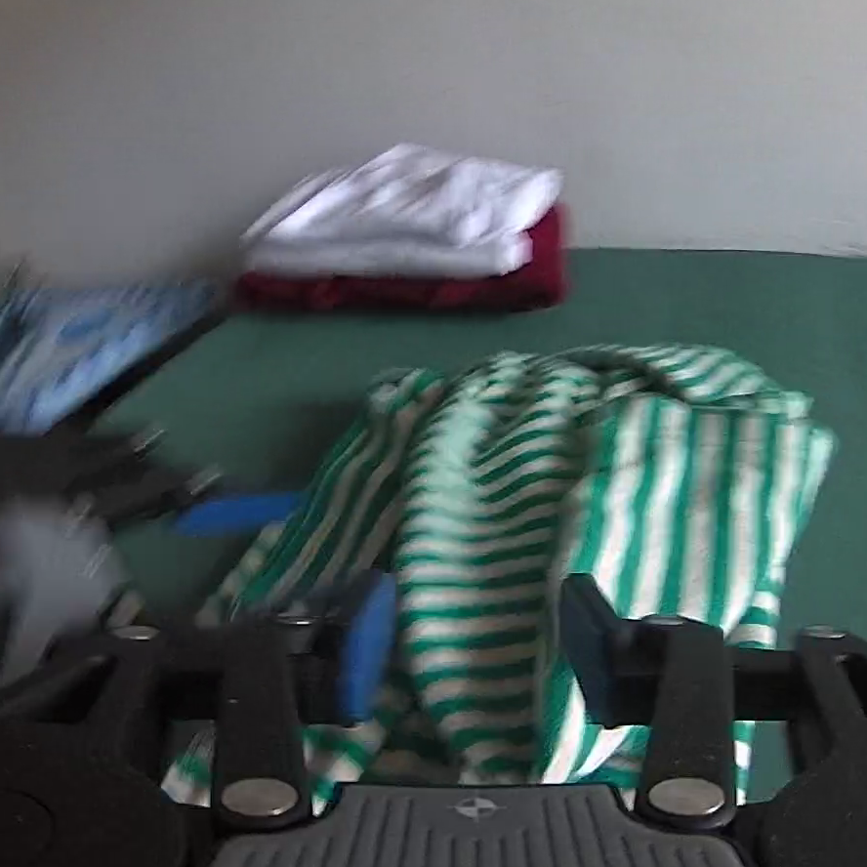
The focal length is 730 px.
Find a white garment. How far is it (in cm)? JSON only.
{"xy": [416, 211], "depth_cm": 50.6}
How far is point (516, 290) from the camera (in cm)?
51.4
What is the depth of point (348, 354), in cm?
50.3
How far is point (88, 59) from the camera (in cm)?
72.5
